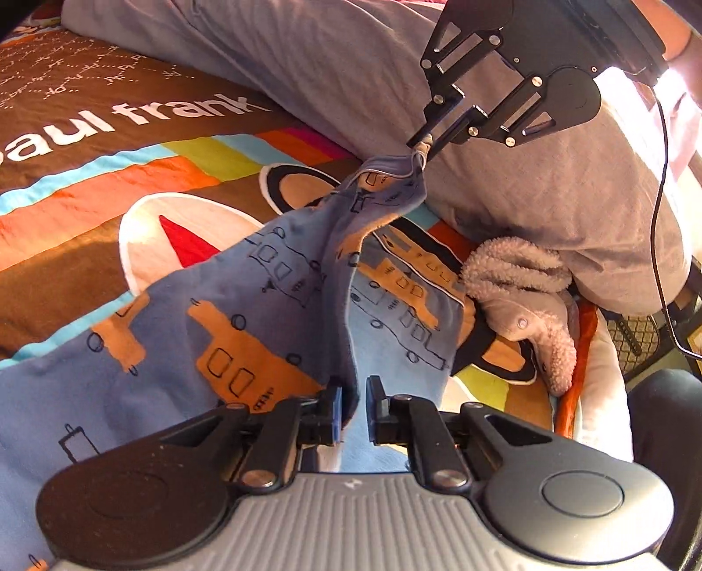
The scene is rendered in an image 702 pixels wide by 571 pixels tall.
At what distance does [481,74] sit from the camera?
0.847 feet

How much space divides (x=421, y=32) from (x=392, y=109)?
108 mm

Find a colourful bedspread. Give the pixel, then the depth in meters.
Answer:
(87, 184), 0.179 meters

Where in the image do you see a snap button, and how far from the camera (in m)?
[522, 323], 0.292 m

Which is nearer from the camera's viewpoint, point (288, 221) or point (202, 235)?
point (202, 235)

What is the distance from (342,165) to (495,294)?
0.809 feet

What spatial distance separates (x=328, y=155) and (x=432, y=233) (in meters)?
0.17

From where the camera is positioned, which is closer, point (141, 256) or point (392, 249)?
point (141, 256)

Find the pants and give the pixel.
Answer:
(245, 316)

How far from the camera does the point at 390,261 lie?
0.995 ft

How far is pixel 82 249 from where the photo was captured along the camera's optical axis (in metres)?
0.15

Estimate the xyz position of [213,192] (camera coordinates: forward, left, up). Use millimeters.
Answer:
(246, 120, 95)

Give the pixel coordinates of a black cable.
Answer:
(654, 221)

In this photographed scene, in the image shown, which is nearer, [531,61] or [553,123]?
[531,61]

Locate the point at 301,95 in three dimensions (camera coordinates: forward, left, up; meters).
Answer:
(0.372, 0.073, 0.285)

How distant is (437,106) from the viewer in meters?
0.19

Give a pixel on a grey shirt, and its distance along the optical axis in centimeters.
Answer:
(548, 184), 27.8 centimeters

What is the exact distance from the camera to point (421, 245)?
1.182ft

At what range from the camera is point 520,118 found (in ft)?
0.57

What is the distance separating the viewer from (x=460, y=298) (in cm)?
31.8

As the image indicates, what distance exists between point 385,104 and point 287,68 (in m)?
0.15

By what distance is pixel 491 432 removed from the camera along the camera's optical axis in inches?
2.89
